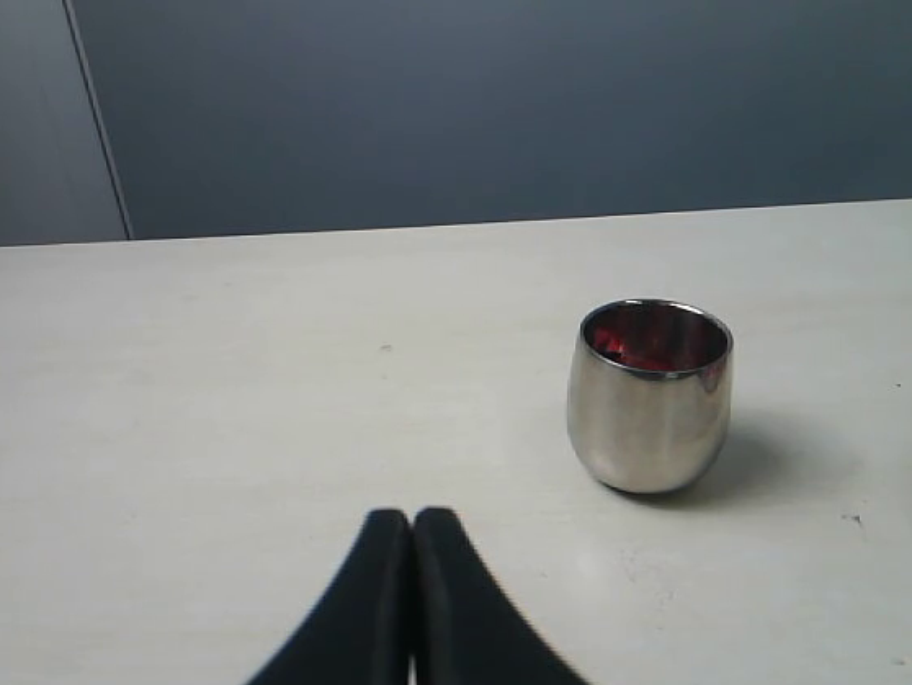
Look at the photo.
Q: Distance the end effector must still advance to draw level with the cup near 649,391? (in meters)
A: 0.240 m
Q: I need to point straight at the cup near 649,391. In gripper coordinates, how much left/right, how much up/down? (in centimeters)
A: 11.3 cm to the right, 7.3 cm down
